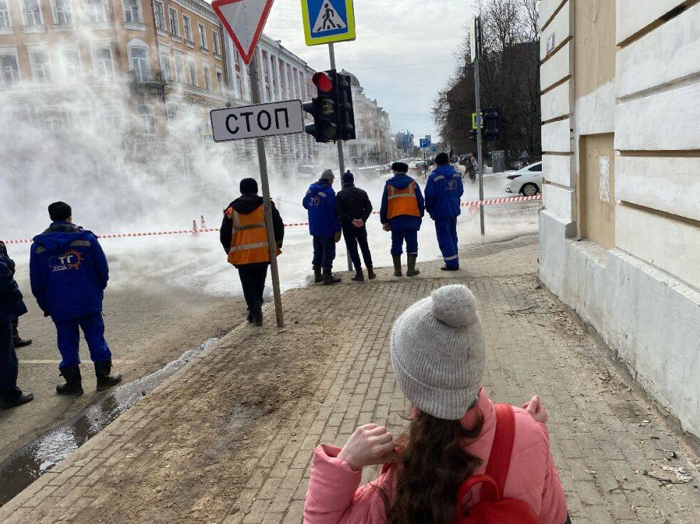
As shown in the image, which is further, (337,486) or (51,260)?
(51,260)

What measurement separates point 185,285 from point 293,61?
63414 mm

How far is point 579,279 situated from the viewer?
18.9ft

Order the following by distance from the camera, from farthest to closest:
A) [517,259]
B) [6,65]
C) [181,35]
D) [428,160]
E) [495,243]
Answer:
[428,160] > [181,35] > [6,65] > [495,243] > [517,259]

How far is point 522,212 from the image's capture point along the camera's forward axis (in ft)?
60.0

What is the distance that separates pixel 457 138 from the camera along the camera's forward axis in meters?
48.0

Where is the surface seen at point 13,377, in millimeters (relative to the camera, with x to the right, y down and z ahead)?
(-3241, 1109, 5469)

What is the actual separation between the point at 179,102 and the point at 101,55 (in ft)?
16.4

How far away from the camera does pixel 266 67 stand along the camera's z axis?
5841 centimetres

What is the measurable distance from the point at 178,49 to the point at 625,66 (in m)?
39.6

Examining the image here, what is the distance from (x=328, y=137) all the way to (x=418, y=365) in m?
7.95

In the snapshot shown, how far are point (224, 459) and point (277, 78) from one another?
63.8 metres

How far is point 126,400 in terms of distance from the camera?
5.41 m

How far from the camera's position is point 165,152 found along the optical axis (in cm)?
3064

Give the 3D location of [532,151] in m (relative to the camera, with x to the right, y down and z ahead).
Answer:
(13.26, -8.03, 41.38)

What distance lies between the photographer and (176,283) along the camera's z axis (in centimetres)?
1080

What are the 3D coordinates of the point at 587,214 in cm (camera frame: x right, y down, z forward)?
(254, -51, 608)

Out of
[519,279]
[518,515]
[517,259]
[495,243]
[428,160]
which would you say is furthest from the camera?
[428,160]

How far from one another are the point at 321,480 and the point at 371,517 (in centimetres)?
15

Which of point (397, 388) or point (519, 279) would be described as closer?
point (397, 388)

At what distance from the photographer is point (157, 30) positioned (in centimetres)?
3640

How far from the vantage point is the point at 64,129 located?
25359 millimetres

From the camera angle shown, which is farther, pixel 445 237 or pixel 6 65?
pixel 6 65
